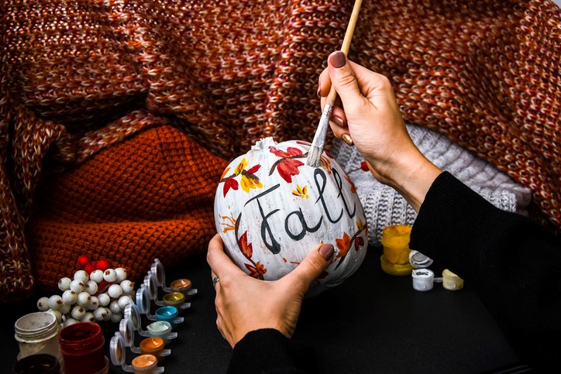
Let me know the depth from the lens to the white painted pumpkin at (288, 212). The z-distance from the camera to the white painted pumpkin at (288, 212) is 82.8 cm.
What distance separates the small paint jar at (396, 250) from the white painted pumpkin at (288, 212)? The actual distance between the small paint jar at (396, 250) and the white painted pumpkin at (288, 212) is close to 20.3 cm.
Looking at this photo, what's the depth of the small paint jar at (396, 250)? Looking through the camera, the small paint jar at (396, 250) is about 98.3 cm away.
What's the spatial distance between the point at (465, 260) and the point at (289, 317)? The direct distance between the point at (465, 260) and the point at (289, 317) works out to 17.1 cm.
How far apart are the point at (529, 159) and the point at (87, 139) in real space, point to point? Between the point at (529, 159) and the point at (87, 139), the distance is 53.7 cm.
